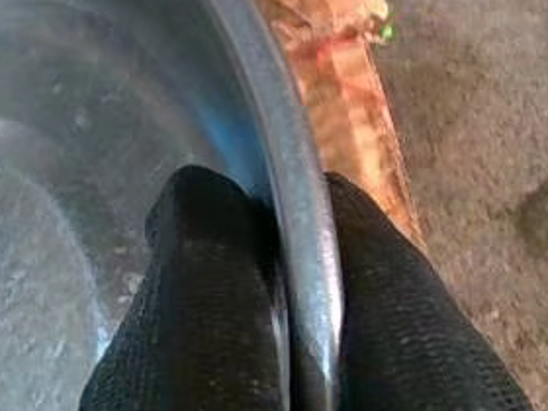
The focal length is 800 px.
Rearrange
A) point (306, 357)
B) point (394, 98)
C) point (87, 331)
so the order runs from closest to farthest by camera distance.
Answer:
1. point (306, 357)
2. point (87, 331)
3. point (394, 98)

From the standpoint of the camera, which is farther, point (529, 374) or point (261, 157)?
point (529, 374)

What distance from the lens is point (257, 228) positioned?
3.15 inches

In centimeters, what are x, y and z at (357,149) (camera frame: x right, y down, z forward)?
(1.4, -1.0, 14.2)

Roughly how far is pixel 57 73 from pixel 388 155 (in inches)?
2.39

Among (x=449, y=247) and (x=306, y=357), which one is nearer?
(x=306, y=357)

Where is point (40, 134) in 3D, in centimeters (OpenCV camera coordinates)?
(-4.2, -1.3, 13.9)

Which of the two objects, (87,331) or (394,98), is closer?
(87,331)

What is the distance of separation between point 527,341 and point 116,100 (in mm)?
75

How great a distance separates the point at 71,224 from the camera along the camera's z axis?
0.130 m

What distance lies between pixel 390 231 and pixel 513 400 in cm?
2.2

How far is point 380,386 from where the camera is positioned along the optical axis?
6.4cm

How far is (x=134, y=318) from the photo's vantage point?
70 mm

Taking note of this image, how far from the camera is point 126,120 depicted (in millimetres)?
129

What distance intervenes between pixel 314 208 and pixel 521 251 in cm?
7.0

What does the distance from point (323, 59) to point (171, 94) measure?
1.54 inches

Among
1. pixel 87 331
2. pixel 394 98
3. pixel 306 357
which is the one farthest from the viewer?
pixel 394 98

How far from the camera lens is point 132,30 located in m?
0.127

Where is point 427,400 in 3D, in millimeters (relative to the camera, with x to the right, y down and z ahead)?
(11, 14, 62)

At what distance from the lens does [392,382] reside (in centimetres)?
6.4

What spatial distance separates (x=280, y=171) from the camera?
7.4cm

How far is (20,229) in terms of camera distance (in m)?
0.133

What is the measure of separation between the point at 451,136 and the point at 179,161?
52 millimetres
